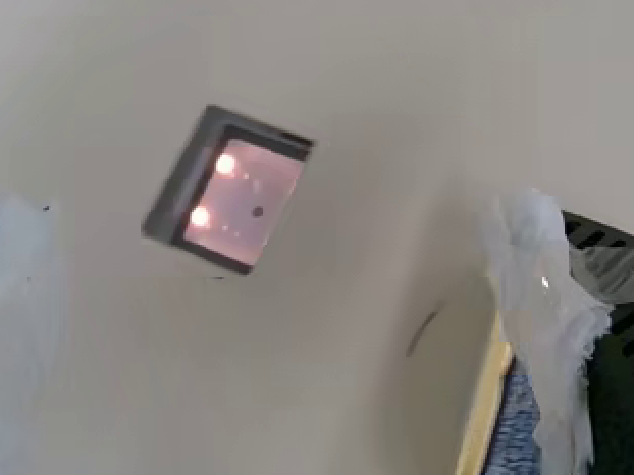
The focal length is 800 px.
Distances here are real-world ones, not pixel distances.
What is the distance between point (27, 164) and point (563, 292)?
0.944ft

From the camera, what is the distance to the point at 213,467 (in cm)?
28.8

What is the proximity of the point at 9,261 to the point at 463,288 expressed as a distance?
205mm

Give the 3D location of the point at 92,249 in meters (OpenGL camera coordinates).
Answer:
(-0.090, -0.005, -0.323)

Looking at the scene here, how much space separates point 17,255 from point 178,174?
216 millimetres

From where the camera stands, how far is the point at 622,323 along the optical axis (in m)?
0.10

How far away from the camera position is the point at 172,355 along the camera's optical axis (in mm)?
304

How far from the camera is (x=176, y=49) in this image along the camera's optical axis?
0.34 meters

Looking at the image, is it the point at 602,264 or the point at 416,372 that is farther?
the point at 416,372

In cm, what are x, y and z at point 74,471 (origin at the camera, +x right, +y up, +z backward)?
(-9.0, -8.7, -29.7)

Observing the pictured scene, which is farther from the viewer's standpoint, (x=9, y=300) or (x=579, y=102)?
(x=579, y=102)

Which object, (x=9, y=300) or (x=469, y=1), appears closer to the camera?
(x=9, y=300)

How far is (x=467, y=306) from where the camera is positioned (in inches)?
11.37

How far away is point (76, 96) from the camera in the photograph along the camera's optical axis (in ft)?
1.13

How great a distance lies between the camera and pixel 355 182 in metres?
0.31

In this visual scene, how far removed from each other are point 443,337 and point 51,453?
15.3 centimetres

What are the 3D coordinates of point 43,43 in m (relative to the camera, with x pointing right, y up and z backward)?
(-0.122, 0.087, -0.357)

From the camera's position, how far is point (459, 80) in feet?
1.04

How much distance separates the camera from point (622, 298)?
0.10m

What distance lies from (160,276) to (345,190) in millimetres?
80

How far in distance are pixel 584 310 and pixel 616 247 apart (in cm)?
1.8
